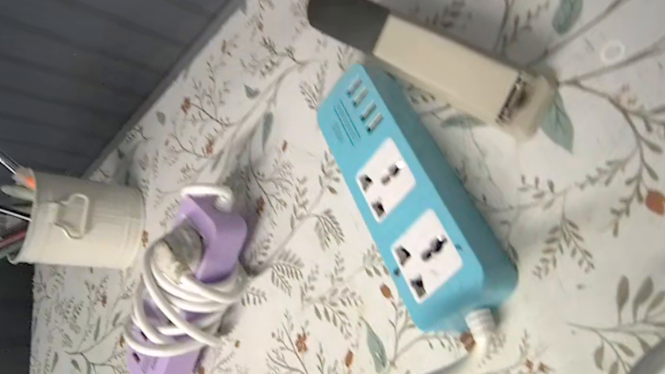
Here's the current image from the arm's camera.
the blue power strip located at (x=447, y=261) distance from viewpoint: 26.4 cm
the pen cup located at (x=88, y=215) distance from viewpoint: 54.8 cm
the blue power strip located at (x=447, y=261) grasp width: 5.5 cm
